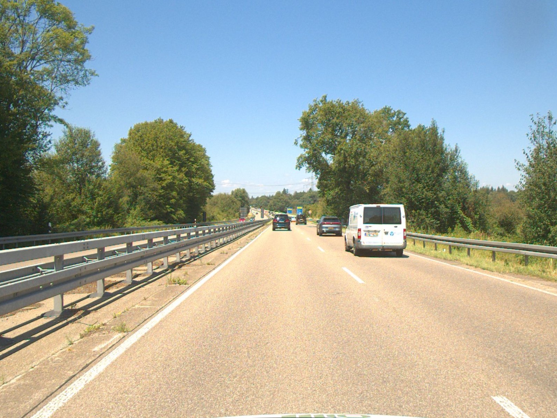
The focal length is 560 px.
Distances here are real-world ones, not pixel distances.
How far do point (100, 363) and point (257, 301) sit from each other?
14.8ft

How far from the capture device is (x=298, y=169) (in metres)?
79.2

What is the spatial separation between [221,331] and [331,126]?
66396mm

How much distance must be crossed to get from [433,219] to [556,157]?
60.8ft

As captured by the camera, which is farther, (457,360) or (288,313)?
(288,313)

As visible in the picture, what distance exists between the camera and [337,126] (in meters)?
72.6

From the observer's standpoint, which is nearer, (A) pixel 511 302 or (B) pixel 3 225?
(A) pixel 511 302

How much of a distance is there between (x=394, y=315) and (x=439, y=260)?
12.6m

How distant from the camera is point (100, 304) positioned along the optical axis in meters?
10.2

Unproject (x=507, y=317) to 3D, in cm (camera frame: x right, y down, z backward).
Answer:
(352, 158, -855)

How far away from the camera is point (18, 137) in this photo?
106 ft

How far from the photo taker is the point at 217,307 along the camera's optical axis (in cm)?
967

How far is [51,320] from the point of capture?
8.37 metres

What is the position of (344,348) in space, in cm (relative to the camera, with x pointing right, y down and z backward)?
(79, 158, -668)

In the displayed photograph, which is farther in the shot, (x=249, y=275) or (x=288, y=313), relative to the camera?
(x=249, y=275)

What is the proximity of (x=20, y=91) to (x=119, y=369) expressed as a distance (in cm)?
3086

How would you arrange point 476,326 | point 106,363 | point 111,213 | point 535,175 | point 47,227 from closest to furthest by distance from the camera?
1. point 106,363
2. point 476,326
3. point 535,175
4. point 47,227
5. point 111,213

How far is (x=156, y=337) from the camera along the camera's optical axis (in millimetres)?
7229

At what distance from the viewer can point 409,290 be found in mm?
11961

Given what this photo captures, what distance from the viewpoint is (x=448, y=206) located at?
42.6m

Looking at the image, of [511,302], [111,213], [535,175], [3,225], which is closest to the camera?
[511,302]

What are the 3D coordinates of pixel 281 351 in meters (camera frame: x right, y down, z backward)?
(0.04, 1.56, -6.49)

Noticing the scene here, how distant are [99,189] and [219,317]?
48.8m
